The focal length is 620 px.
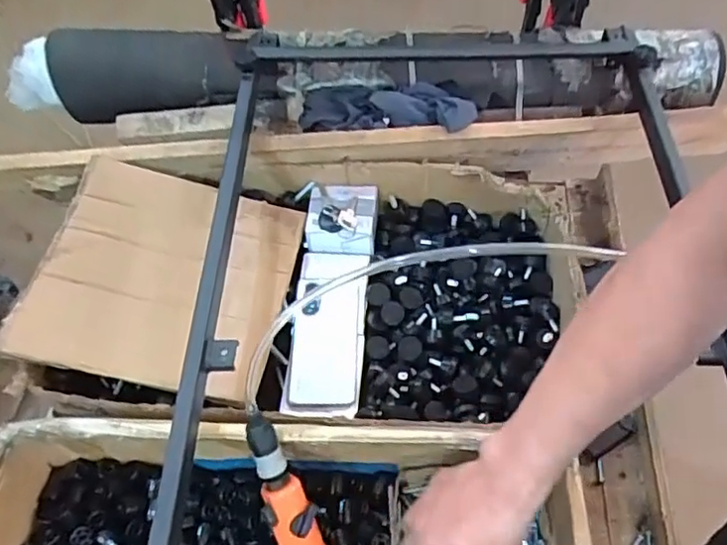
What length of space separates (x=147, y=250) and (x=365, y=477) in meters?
0.354

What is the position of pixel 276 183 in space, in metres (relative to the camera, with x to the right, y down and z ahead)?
(-0.111, -0.114, 0.801)

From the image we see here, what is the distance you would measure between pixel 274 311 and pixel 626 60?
517 mm

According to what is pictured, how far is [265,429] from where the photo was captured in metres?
0.535

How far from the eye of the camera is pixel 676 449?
1.259 m

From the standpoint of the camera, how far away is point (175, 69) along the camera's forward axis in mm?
832

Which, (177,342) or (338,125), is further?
(338,125)

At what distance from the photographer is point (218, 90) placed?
82.7 centimetres

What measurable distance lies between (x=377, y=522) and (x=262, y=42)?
586 millimetres

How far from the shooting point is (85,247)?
0.712m

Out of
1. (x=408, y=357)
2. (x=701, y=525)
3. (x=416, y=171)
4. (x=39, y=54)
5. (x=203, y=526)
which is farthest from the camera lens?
(x=701, y=525)

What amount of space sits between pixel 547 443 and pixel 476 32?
59.4cm

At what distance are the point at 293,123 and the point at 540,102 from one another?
32.2 cm

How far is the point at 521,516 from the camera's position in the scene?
468 mm

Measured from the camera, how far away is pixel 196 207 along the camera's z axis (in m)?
0.745

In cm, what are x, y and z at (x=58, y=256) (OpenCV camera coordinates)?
(-33.2, -1.8, 69.5)

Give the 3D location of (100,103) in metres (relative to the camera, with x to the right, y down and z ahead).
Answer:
(-0.353, -0.228, 0.853)

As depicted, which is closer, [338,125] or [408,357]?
[408,357]

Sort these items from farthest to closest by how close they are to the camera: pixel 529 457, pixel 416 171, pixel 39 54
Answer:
pixel 39 54 > pixel 416 171 > pixel 529 457

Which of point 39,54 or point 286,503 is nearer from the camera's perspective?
point 286,503

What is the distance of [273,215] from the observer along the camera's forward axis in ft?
2.494

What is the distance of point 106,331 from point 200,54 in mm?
390

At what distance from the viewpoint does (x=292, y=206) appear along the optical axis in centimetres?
78.8
